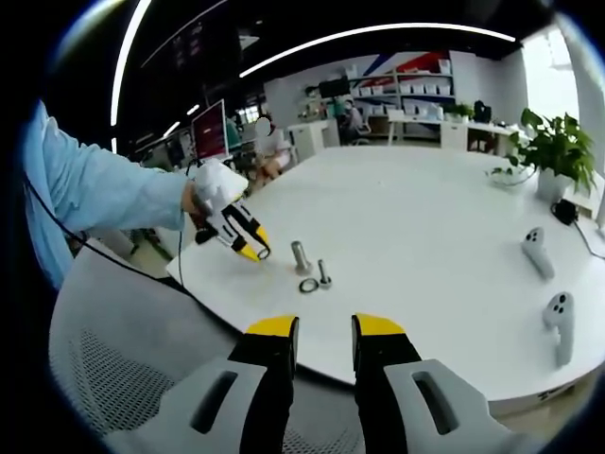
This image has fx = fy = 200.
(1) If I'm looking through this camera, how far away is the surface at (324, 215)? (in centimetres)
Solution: 54.4 cm
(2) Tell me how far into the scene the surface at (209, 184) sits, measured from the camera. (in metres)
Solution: 0.243 m
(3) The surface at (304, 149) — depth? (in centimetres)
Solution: 367.0 cm
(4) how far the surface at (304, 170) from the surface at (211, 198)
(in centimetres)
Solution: 72.2 cm
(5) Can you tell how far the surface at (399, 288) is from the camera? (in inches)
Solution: 11.9 in
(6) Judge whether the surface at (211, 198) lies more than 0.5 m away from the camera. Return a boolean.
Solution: false
